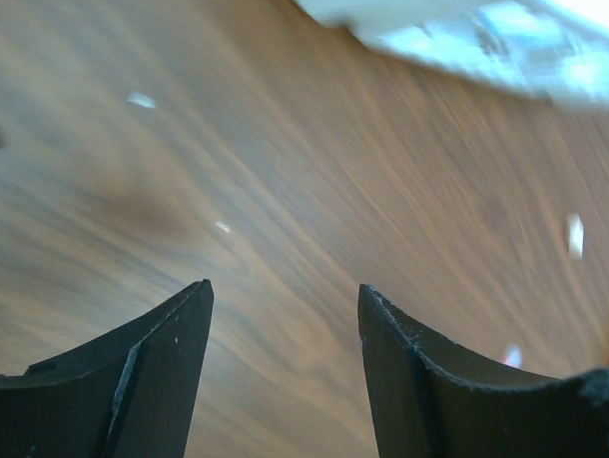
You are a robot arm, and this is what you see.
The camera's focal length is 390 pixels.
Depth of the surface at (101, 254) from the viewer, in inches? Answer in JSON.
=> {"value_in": 8.8}
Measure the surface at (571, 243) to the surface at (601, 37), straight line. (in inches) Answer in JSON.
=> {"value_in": 12.9}
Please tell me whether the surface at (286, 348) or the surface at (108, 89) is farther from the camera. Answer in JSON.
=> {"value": "surface at (286, 348)"}
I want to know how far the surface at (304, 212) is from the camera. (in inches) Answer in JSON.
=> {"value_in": 10.8}
